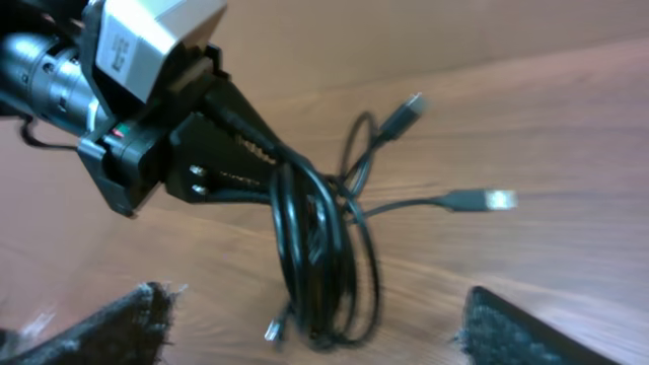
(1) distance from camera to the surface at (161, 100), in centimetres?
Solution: 16.5 cm.
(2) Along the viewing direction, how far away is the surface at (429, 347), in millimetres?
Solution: 340 mm.
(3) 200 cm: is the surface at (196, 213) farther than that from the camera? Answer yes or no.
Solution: No.
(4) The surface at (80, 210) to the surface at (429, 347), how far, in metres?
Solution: 0.906 m.
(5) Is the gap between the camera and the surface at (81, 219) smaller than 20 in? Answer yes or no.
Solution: No.
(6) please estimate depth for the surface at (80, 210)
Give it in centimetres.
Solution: 85.1 cm.
